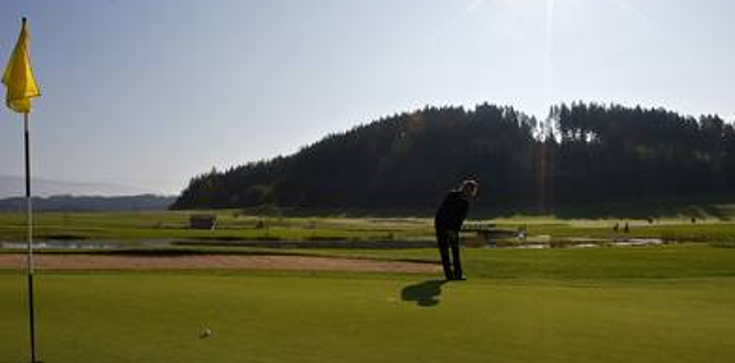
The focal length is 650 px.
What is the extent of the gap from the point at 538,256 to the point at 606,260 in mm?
3909

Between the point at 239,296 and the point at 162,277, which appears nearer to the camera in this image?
the point at 239,296

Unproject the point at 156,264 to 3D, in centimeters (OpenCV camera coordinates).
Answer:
(-1171, 463, 3602)

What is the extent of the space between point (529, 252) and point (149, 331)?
109ft

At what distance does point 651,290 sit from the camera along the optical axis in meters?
18.6

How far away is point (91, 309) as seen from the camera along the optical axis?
41.4 ft

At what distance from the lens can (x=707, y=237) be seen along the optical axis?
69533 mm

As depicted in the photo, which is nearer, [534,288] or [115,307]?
[115,307]

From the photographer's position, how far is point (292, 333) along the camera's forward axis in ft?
32.6

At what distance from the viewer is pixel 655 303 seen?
48.3 feet

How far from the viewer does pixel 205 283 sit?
18.7m

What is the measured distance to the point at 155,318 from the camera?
11.4 metres

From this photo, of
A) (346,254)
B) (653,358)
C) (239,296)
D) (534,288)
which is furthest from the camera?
(346,254)

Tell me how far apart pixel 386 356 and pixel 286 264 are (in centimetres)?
2770

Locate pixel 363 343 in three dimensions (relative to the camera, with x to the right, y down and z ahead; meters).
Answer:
(-0.05, 2.31, 9.20)

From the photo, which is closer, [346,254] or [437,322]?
[437,322]

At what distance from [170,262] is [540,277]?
21.0 meters

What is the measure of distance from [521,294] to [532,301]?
5.46 ft

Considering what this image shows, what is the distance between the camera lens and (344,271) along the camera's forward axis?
28.7 m

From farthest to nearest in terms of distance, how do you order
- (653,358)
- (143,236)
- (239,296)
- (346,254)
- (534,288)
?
(143,236) → (346,254) → (534,288) → (239,296) → (653,358)

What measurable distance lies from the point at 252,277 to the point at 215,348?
14.1m

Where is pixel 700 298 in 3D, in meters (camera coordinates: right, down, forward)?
(8.47, 2.98, 16.38)

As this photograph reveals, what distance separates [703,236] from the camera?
72340 millimetres
